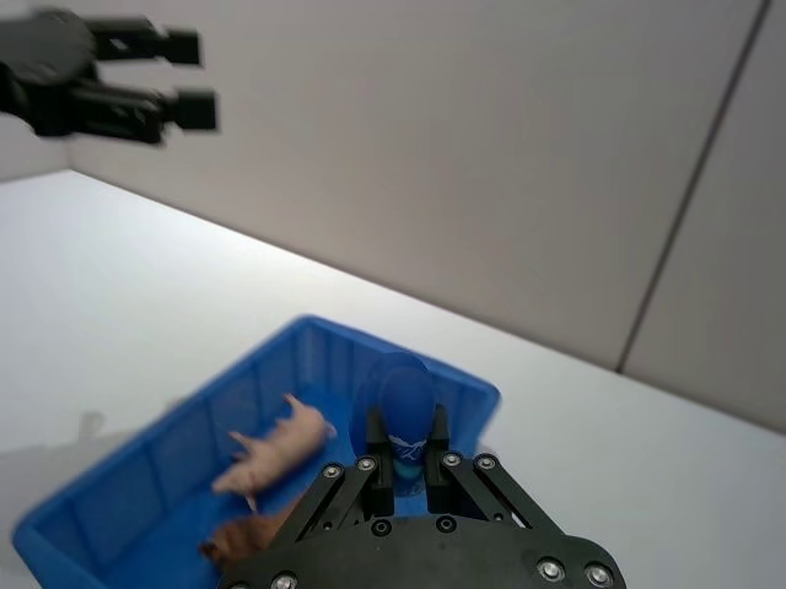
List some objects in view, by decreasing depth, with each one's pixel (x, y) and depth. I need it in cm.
brown toy animal: [295, 439]; 33.7 cm
blue plastic bin: [139, 518]; 29.1 cm
brown toy animal: [236, 540]; 27.1 cm

